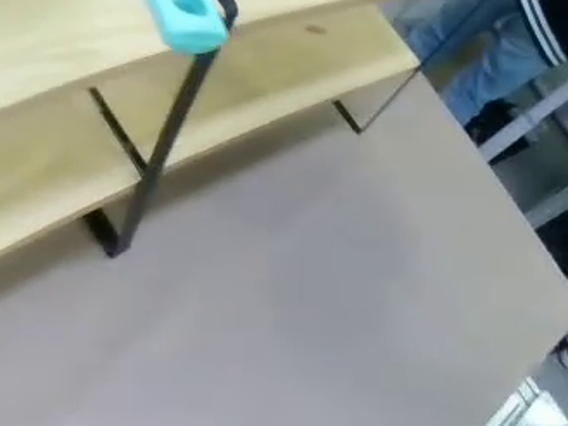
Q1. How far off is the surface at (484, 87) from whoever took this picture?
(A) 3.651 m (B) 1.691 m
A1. (B) 1.691 m

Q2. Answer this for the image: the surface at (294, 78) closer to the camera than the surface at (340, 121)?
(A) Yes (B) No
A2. (A) Yes

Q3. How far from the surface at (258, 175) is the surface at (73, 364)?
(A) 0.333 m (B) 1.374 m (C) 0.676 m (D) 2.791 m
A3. (A) 0.333 m

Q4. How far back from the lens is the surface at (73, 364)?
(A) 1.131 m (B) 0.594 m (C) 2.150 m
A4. (B) 0.594 m

